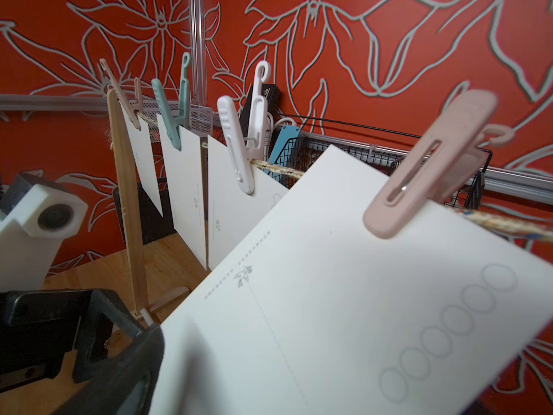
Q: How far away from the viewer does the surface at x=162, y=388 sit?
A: 108 mm from the camera.
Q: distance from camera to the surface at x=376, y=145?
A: The camera is 476 mm from the surface at x=376, y=145.
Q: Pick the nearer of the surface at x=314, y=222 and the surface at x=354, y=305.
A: The surface at x=354, y=305 is nearer the lens.
